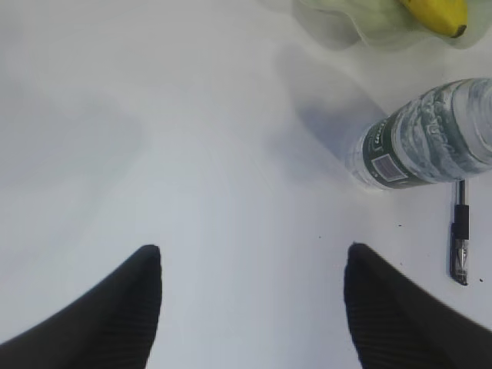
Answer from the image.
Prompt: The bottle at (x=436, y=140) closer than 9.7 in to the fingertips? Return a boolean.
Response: True

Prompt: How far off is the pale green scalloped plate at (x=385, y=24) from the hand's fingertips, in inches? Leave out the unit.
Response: 12.4

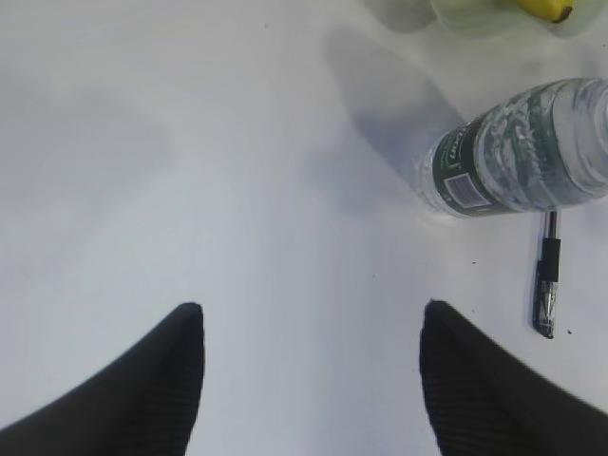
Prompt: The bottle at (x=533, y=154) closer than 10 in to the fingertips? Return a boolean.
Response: True

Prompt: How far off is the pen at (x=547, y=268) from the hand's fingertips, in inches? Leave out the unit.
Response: 10.4

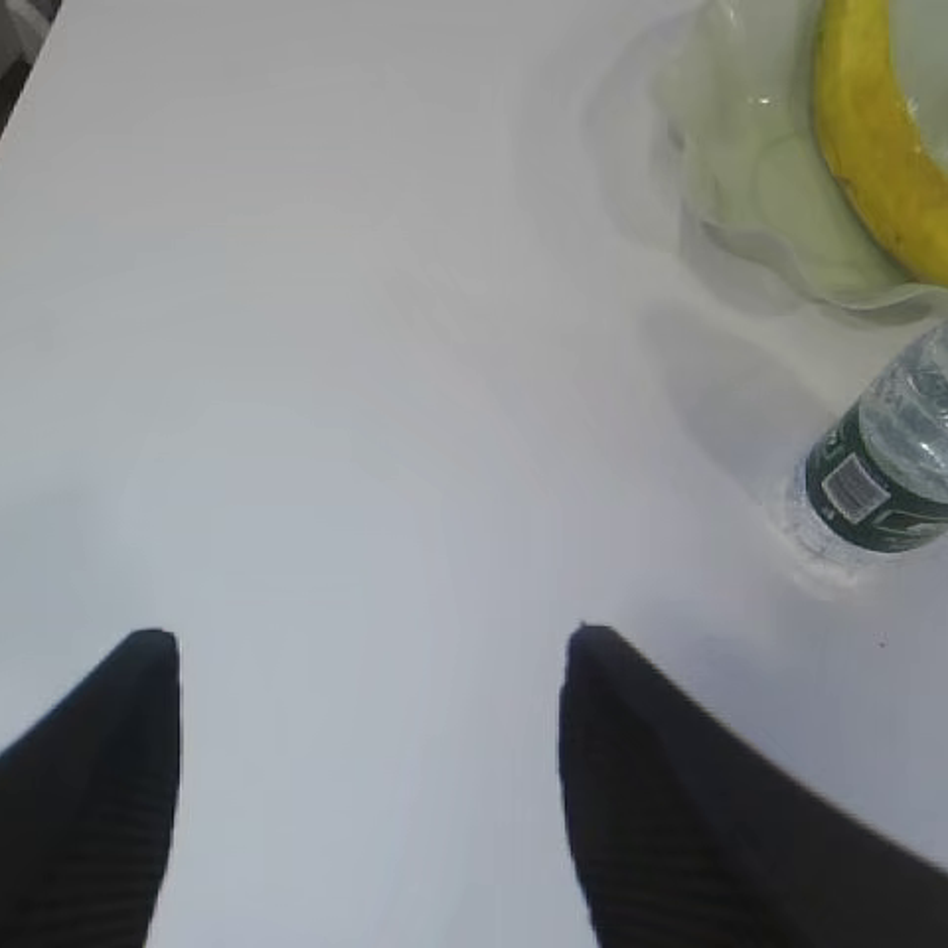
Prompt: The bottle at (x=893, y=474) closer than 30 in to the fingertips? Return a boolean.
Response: True

